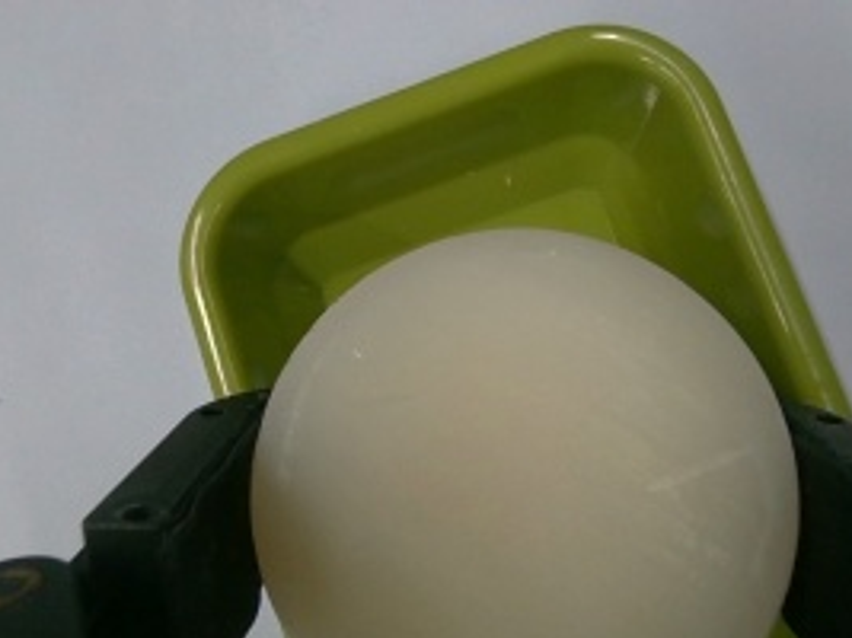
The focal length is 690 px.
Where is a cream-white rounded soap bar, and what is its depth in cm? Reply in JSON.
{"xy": [528, 476], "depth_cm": 7.1}
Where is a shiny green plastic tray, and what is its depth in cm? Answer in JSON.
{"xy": [569, 135], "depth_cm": 12.5}
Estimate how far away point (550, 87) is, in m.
0.113
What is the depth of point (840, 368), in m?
0.134
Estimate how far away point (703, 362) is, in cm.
7.4
